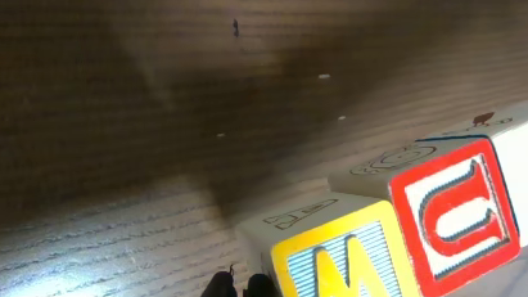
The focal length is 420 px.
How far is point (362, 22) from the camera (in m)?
0.156
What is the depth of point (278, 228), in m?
0.096
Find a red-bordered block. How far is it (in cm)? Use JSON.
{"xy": [450, 197], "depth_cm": 9.7}
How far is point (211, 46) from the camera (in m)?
0.124
